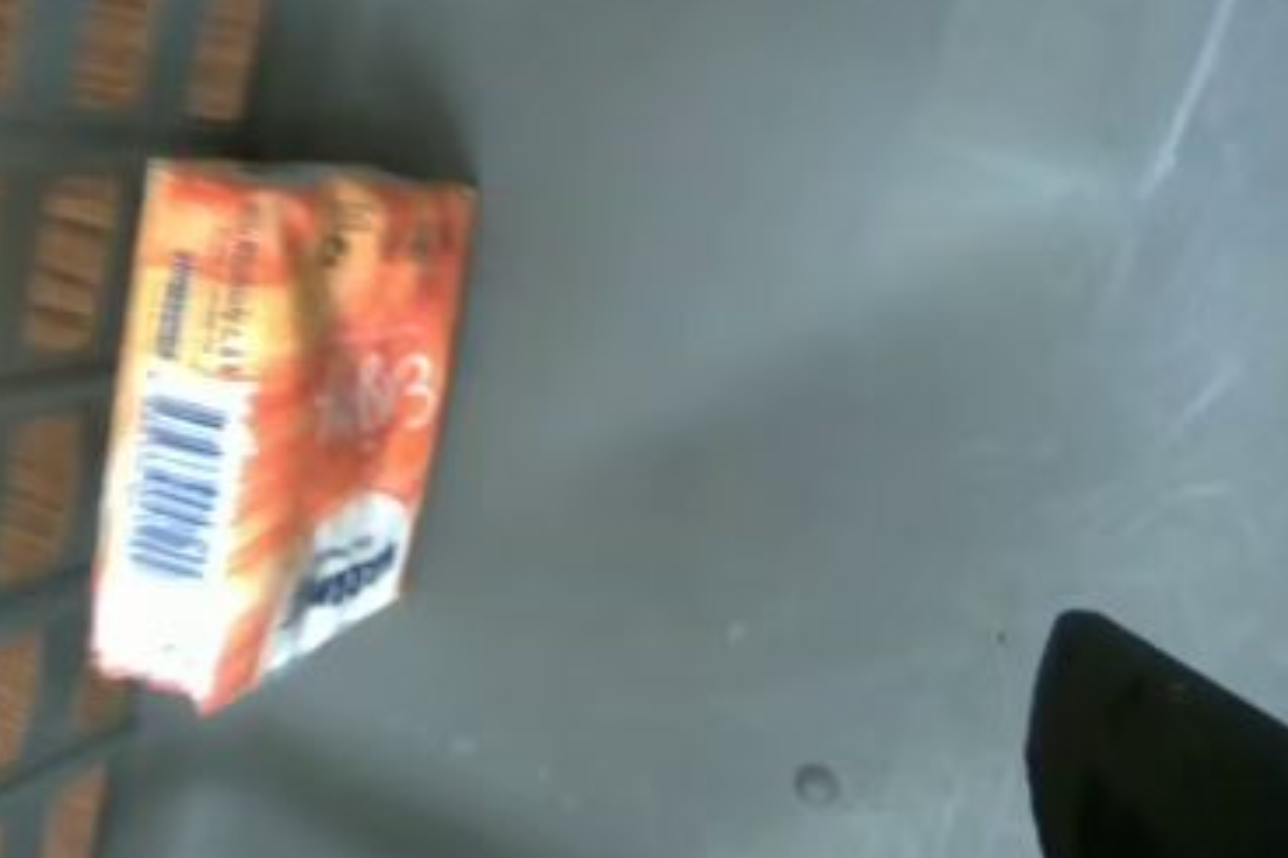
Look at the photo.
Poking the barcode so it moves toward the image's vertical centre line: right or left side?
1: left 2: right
1
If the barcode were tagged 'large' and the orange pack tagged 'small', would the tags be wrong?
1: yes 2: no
1
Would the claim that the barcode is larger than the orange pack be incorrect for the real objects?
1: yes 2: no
1
